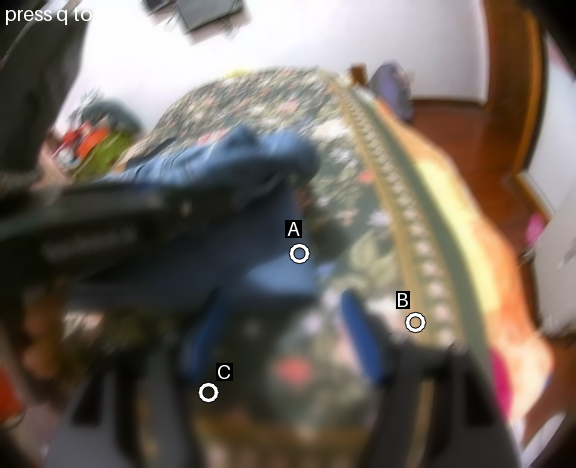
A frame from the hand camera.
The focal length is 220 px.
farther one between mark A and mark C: Mark A.
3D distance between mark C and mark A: 112 millimeters.
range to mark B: 127 millimeters.
